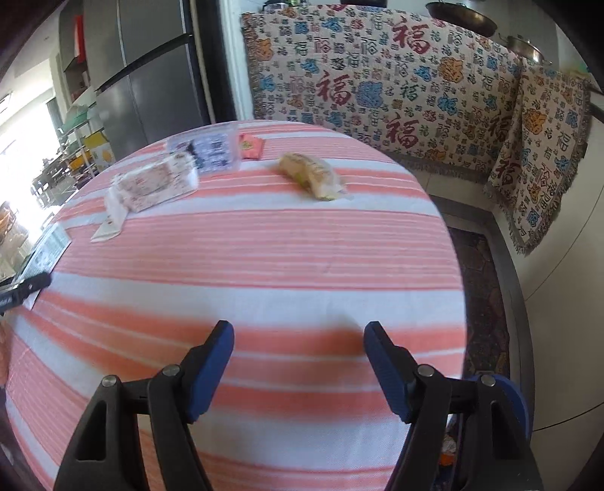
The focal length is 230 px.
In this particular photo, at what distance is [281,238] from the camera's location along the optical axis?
18.5 cm

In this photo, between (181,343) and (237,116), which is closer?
(181,343)

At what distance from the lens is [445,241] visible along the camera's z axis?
0.578ft

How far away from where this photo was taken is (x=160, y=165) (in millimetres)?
180

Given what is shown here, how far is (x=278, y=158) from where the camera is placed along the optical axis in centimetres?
28.5

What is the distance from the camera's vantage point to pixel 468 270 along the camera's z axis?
2.278 feet

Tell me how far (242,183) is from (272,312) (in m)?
0.164

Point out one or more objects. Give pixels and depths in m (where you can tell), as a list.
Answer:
- crumpled pale wrapper (150, 186): 0.202 m
- clear wrapper (311, 175)
- clear box (211, 149)

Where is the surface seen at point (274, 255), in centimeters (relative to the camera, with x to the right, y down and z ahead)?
(-1.7, -0.4, 17.3)

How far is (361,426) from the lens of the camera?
0.095m

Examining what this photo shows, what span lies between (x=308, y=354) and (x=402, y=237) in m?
0.123

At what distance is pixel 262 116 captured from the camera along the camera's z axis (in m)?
0.766

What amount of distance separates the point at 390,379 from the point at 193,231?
0.631 feet

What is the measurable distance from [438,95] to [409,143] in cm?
22.0

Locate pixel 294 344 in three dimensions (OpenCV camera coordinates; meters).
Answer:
(-0.002, 0.048, 0.128)

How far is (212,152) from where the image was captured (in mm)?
238

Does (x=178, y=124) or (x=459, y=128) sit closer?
(x=459, y=128)

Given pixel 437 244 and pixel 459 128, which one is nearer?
pixel 437 244
